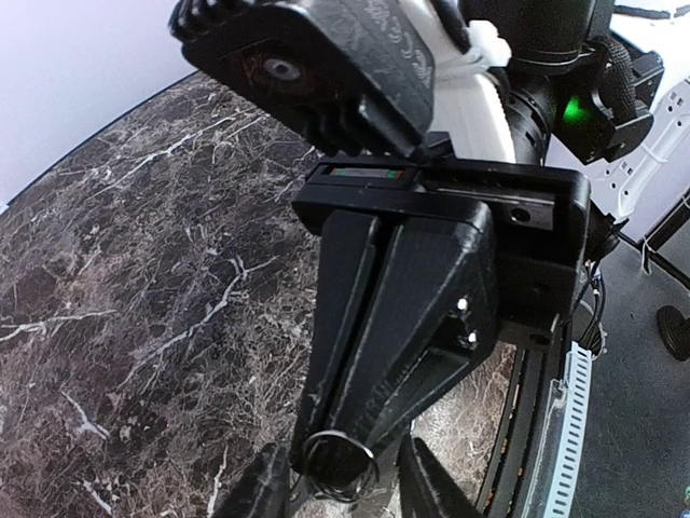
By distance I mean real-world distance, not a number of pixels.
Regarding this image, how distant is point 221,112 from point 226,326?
397 mm

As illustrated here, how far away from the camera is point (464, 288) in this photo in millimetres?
94

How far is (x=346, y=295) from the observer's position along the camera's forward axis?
0.336 ft

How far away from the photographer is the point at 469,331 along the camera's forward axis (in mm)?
108

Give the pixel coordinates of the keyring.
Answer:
(341,466)

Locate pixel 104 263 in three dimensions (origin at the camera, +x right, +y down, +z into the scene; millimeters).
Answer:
(-271, 4, 375)

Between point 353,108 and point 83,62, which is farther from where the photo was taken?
point 83,62

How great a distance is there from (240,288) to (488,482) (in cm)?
33.6

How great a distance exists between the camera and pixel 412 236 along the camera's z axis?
0.317 ft

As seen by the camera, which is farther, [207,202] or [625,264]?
[625,264]

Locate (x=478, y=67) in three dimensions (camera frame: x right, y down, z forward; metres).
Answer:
(0.034, -0.046, 0.076)

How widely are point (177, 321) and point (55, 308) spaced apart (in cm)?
15.2

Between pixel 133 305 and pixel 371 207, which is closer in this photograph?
pixel 371 207

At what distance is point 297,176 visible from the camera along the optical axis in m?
0.515

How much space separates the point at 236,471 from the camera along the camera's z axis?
0.929 feet

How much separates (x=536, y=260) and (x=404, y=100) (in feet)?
0.204

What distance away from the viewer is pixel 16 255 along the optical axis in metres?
0.351

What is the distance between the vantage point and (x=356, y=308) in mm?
101
